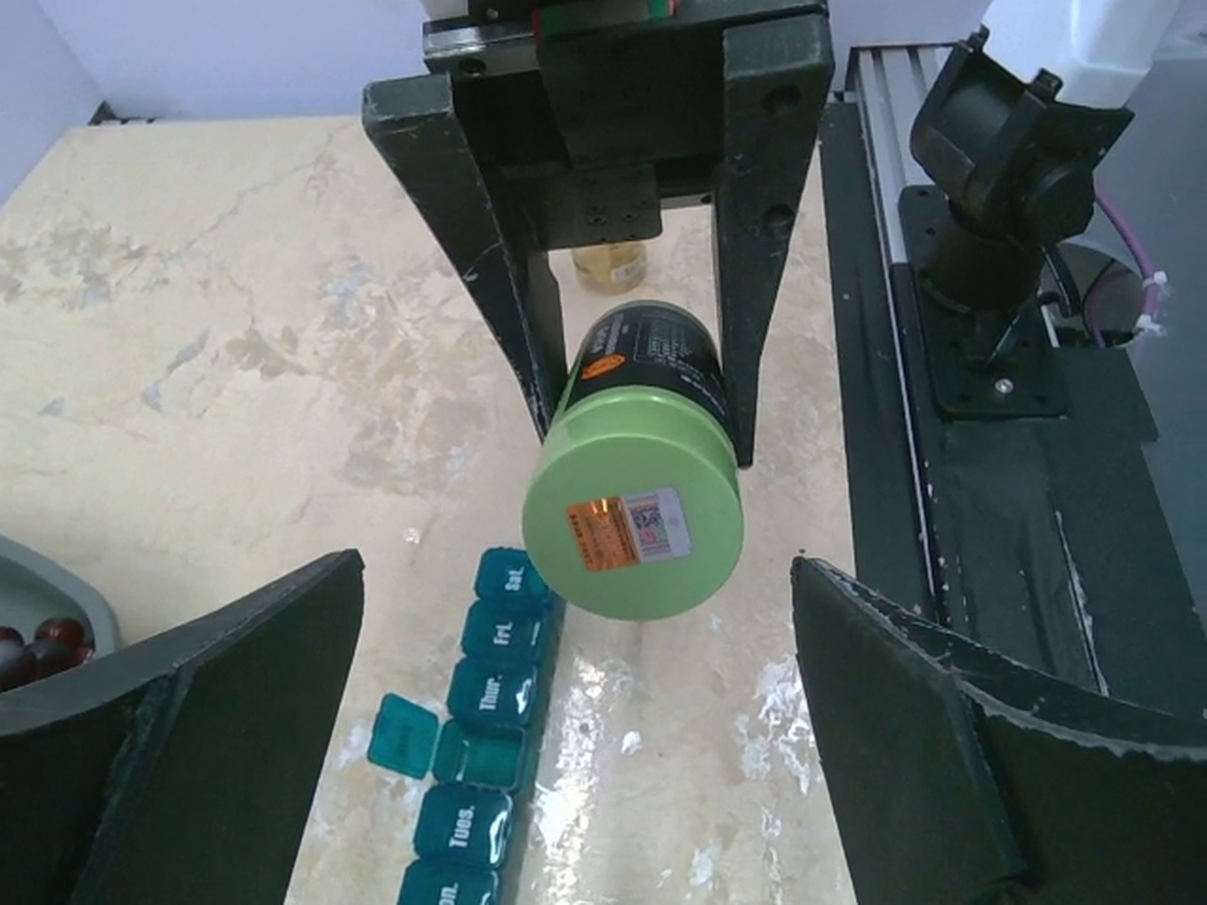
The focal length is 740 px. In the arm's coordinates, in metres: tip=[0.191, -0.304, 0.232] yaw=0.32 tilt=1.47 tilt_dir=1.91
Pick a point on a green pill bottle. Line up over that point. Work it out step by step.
Green pill bottle: pixel (634, 532)
Spot straight below the gripper: (663, 798)
Gap right in the image ≈ 0.011 m (measured in the arm's xy plane; from this camera angle, the point appears left of the landing spot)
Gap up in the image ≈ 0.015 m
Image right, in the arm's axes = (cos(yaw), sin(yaw)) = (cos(0.32), sin(0.32)) = (0.949, 0.315)
Image up, in the arm's axes = (-sin(yaw), cos(yaw)) = (-0.315, 0.949)
Move = gap right × image right + gap up × image up = 0.011 × (0.949, 0.315) + 0.015 × (-0.315, 0.949) = (0.006, 0.018) m
New position = tip + move = (0.191, -0.304) + (0.006, 0.018) = (0.197, -0.286) m
Distance to move = √(0.006² + 0.018²) = 0.019 m
Lined up already (within 0.02 m)? 0.019 < 0.02, so yes
